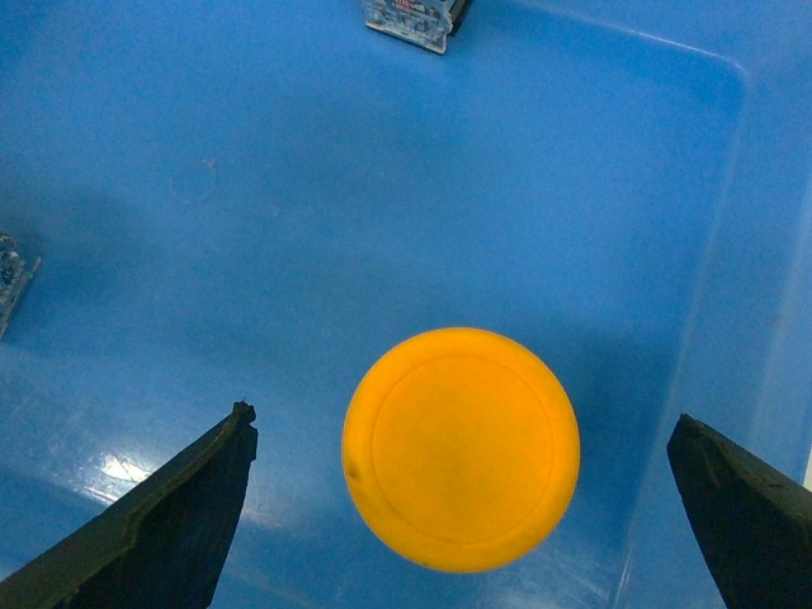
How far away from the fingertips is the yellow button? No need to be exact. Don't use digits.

two centimetres

